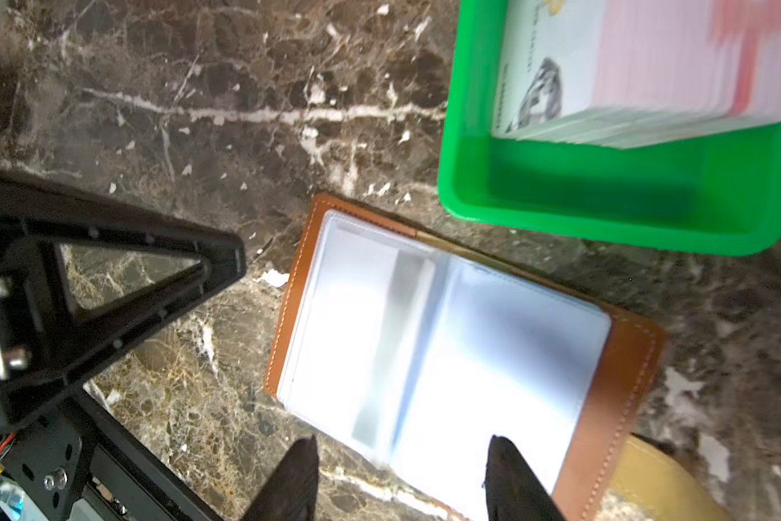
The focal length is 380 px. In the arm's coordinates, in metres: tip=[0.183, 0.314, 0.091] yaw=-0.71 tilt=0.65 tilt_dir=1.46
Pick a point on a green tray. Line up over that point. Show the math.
Green tray: at (700, 193)
Going straight down, the gripper lands at: (462, 377)
Offset right in the image ≈ 0.086 m
Offset up in the image ≈ 0.067 m
Image right, in the arm's axes = (cos(yaw), sin(yaw)) = (cos(-0.71), sin(-0.71)) = (0.758, -0.652)
Image up, in the arm's axes = (-sin(yaw), cos(yaw)) = (0.652, 0.758)
Move = offset right · image right + offset up · image up = 0.086 · (0.758, -0.652) + 0.067 · (0.652, 0.758) = (0.109, -0.005) m
New position = tip + move = (0.183, 0.314) + (0.109, -0.005) = (0.292, 0.309) m
Length of the move = √(0.109² + (-0.005)²) = 0.109 m
Lined up already (within 0.02 m)? 0.109 ≥ 0.02, so no
